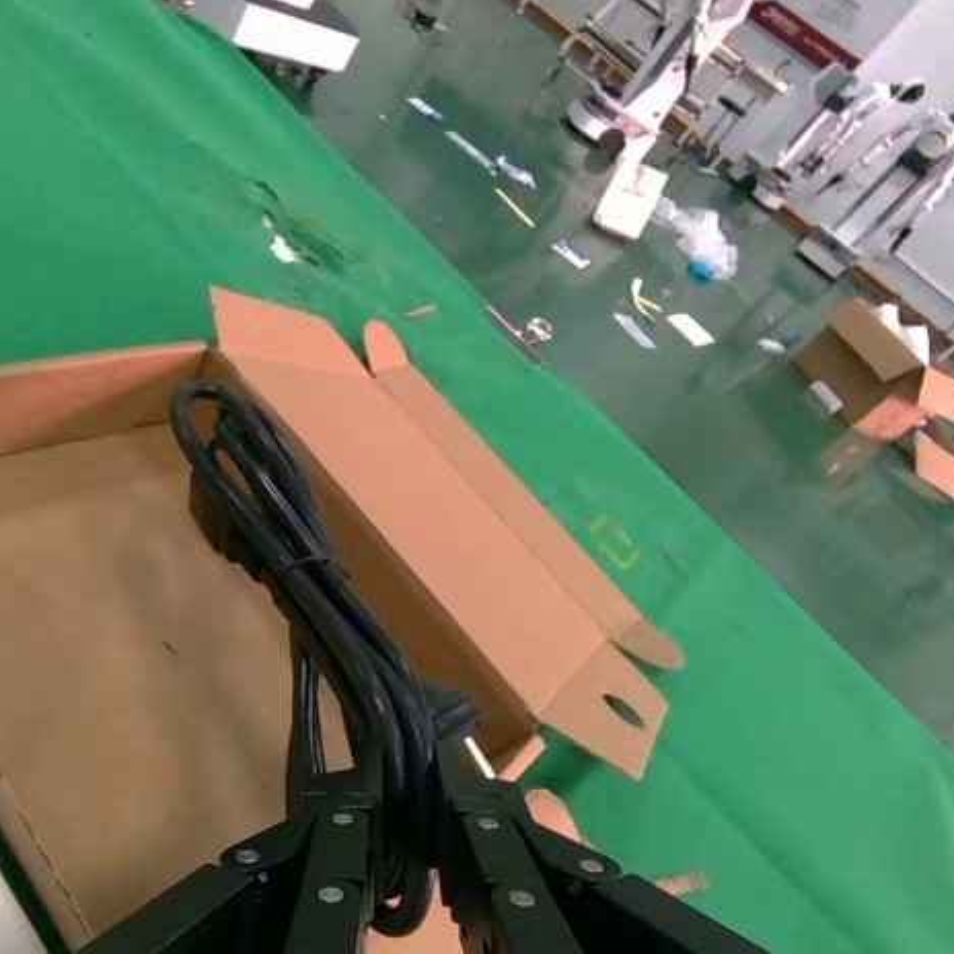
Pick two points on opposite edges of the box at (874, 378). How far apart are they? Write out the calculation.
Actual span ≈ 61.7 cm
Edge pixels: (820, 333), (924, 420)
Span in the image = sqrt((924 - 820)^2 + (420 - 333)^2) = 136 px
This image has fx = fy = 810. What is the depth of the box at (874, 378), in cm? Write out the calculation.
Distance = focal length * actual span / span in the image = 810 * 61.7 / 136 = 367.5 cm
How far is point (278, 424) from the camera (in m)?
0.392
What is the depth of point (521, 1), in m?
6.934
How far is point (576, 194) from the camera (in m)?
4.280
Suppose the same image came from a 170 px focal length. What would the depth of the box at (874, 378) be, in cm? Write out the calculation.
Distance = focal length * actual span / span in the image = 170 * 61.7 / 136 = 77.1 cm
